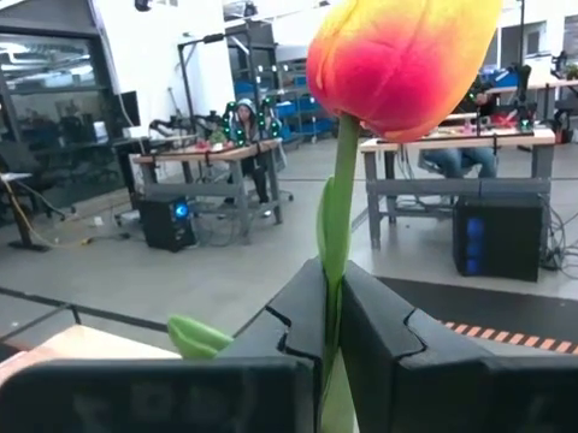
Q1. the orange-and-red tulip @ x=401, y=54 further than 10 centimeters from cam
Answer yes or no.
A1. No

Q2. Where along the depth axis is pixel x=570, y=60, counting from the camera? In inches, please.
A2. 169.7 inches

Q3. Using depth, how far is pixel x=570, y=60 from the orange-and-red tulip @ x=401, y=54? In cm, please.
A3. 558.1 centimeters

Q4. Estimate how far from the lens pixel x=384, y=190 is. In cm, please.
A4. 281.0 centimeters

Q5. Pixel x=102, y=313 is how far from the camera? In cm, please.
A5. 260.0 centimeters

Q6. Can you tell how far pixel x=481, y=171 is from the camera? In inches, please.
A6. 101.6 inches

